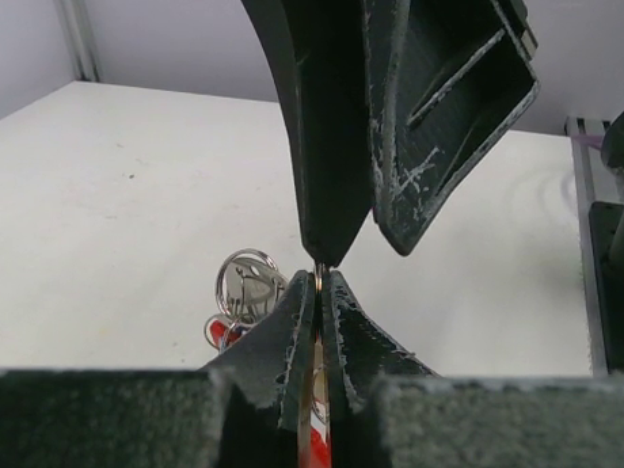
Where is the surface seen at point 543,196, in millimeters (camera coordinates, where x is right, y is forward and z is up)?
(225, 511, 37)

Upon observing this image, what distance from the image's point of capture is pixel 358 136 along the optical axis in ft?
0.602

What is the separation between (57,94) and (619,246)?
728 millimetres

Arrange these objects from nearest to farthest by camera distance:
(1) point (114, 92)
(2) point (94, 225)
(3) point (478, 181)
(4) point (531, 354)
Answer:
(4) point (531, 354) → (2) point (94, 225) → (3) point (478, 181) → (1) point (114, 92)

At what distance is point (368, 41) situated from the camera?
148 millimetres

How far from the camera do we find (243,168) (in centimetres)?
56.9

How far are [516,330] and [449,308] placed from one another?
0.159 feet

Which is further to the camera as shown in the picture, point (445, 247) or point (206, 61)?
point (206, 61)

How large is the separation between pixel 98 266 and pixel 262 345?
0.392 m

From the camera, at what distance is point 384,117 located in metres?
0.145

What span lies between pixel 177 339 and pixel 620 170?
329 mm

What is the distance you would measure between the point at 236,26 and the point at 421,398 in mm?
773

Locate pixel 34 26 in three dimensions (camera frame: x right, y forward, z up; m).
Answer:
(-0.397, 0.753, 0.297)

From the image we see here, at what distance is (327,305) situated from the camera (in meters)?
0.114

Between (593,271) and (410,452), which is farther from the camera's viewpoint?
(593,271)

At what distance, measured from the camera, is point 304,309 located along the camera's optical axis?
111 mm

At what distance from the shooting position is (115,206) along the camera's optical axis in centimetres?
51.7

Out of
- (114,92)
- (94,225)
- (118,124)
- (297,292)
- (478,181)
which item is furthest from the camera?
(114,92)

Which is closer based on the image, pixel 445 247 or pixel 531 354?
pixel 531 354

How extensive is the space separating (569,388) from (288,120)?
151 millimetres

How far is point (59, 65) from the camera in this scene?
805 mm

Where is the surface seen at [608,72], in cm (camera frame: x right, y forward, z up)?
(35.1, 61.2, 19.1)

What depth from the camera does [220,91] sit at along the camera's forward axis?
805mm
